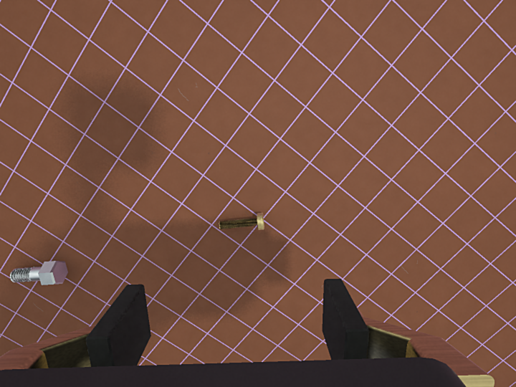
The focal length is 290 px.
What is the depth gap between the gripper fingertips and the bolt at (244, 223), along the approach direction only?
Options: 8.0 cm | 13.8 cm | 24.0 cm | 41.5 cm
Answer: 8.0 cm
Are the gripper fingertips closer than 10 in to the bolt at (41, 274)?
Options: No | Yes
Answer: Yes
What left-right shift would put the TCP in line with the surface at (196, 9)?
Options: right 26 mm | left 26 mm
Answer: left 26 mm
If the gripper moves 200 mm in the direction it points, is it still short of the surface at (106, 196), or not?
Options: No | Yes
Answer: No
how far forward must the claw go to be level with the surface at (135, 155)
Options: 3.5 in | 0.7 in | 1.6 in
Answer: 3.5 in
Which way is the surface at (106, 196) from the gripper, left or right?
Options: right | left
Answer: left
